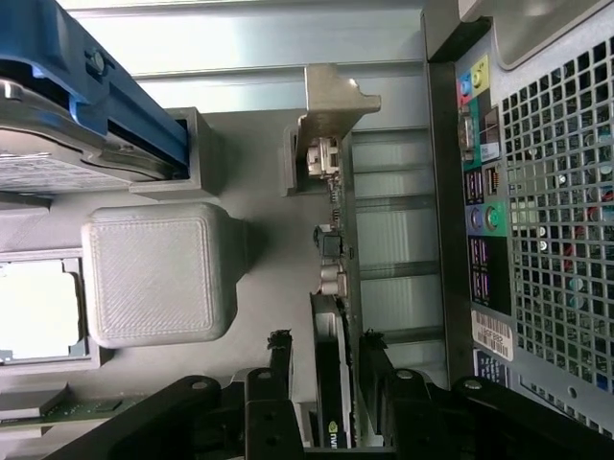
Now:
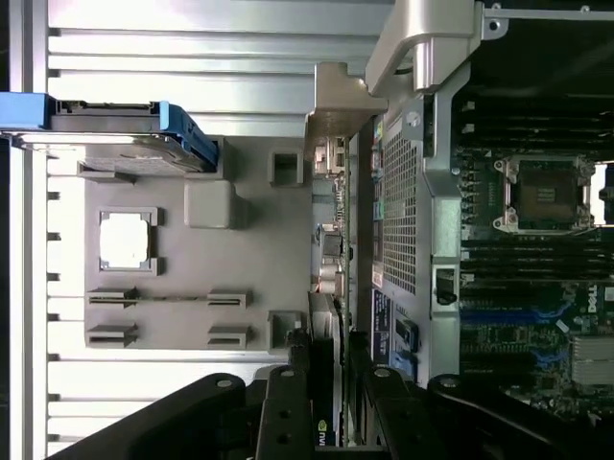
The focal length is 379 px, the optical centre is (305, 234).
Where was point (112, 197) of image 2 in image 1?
[12, 236]
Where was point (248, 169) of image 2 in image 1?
[248, 168]
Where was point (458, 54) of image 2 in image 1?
out of view
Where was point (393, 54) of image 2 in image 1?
out of view
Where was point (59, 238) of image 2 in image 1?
out of view
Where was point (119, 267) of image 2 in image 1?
[32, 358]
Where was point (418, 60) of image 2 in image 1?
out of view
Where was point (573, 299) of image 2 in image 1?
out of view
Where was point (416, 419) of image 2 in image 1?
on the gripper
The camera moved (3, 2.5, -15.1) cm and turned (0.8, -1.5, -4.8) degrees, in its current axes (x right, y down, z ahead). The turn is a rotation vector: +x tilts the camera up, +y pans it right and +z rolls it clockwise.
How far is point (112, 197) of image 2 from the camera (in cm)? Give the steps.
Match in image 1: (12, 236)
Lens distortion: small
Corrected for the turn = (12, 236) rotated by (-0.8, 1.5, 4.8) degrees = (28, 218)
Parallax in x = 28 - 112 = -84 px
Pixels from centre = 28 - 305 = -277 px
Depth = (focal length · move right - pixels from centre · move ahead) / parallax = (379 · 3 - (-277) · (-15.1)) / (-84) = (1137 - 4182.7) / (-84) = -3045.7 / (-84) = 36.3 cm
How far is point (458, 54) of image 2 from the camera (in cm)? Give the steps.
Match in image 1: out of view, so can't triangulate
Depth ≈ 20.7 cm
